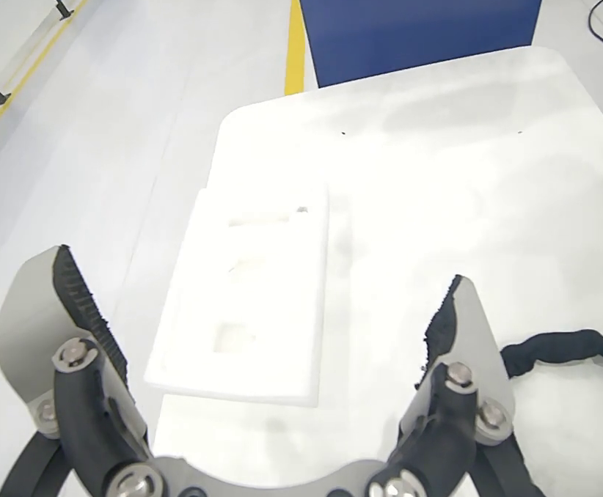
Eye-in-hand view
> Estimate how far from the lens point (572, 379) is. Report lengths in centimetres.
34.0 cm.
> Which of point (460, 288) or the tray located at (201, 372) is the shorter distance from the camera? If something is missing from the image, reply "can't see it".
Point (460, 288).
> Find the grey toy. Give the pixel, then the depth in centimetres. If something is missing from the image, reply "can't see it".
can't see it
